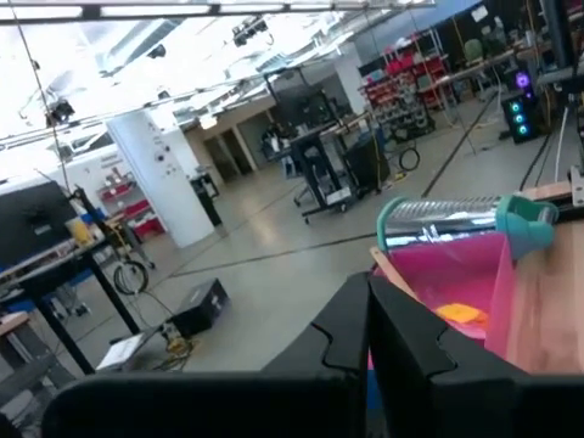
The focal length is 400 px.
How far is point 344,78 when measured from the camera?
5158 mm

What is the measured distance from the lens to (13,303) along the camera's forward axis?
9.275 feet

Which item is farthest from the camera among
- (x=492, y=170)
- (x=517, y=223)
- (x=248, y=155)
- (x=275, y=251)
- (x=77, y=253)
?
(x=248, y=155)

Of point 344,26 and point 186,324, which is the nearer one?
point 186,324

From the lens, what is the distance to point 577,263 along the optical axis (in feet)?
1.54

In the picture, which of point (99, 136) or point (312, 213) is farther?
point (99, 136)

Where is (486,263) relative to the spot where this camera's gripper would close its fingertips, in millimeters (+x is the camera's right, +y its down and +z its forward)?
(253, 43, 424)

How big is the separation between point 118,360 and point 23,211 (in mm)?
1232

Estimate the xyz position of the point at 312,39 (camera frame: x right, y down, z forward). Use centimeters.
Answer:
(27.4, -236.6, 519.7)

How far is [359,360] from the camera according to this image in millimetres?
62

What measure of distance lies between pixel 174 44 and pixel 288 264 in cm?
344.3

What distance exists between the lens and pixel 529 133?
3.83m

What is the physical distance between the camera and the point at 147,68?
525.4 cm

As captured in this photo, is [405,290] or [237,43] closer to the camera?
[405,290]

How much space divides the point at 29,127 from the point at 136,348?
10.864 feet

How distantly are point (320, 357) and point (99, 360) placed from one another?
376.2 centimetres

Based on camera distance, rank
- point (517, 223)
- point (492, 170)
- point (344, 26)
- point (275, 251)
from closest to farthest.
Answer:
point (517, 223) < point (492, 170) < point (275, 251) < point (344, 26)

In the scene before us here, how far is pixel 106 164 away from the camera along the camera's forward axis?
222.41 inches

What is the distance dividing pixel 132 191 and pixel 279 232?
244.6 cm

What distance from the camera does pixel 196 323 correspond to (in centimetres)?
317.2

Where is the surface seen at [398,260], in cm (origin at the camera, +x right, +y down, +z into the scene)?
(17.0, 6.7, 61.3)

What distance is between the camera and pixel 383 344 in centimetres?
8.3

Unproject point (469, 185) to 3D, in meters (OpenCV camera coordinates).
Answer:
(1.563, -0.296, 3.337)

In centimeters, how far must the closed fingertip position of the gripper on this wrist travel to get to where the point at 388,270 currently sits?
47.1

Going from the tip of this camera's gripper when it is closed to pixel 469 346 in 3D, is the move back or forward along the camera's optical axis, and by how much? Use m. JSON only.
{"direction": "back", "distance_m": 0.044}

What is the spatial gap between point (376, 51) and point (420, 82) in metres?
0.70

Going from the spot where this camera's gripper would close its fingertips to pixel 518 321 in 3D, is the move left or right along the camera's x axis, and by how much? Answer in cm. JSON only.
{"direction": "right", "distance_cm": 24.3}
